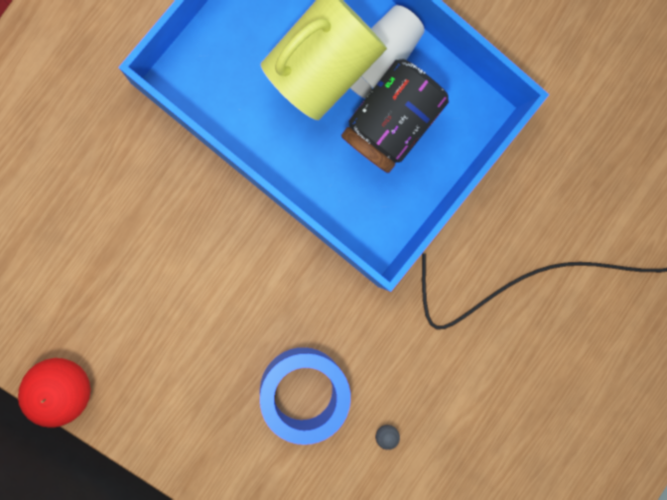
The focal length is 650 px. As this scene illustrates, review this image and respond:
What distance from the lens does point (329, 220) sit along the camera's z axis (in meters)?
0.82

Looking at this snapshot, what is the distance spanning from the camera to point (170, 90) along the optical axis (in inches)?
31.28

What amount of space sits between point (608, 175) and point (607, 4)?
0.733ft

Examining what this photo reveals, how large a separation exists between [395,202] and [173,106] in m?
0.30

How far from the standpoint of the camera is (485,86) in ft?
2.77

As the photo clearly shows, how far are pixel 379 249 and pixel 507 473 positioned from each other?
0.34 meters

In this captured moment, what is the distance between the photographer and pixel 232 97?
0.80 meters

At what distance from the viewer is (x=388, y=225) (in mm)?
831

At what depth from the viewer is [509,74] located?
78.7cm

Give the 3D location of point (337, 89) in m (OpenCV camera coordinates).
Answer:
(0.005, -0.174, 0.706)

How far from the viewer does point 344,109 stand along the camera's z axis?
0.82 meters

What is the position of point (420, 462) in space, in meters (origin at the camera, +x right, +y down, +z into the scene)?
(0.112, 0.274, 0.842)

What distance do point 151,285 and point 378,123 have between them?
1.117ft

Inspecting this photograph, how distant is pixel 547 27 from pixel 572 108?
11.0 centimetres

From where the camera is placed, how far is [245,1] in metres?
0.81

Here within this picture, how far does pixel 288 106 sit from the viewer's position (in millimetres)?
813

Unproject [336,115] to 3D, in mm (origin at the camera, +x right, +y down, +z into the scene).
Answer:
(4, -170, 821)

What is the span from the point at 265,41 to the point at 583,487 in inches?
27.95
